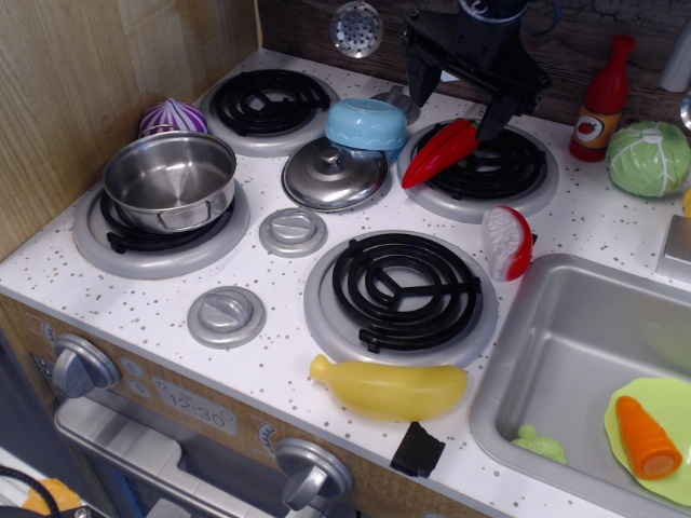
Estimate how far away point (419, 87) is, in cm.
45.3
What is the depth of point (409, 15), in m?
0.419
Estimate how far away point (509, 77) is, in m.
0.402
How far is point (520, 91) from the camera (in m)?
0.412
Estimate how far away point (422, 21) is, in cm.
41.8
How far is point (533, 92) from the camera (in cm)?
41.0
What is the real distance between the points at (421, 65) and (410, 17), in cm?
3.1
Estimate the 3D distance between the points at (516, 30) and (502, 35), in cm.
4.0
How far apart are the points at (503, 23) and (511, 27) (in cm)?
3.5
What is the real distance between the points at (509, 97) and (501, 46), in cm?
3.2
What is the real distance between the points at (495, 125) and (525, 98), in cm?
2.8
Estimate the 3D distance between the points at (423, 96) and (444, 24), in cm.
6.1
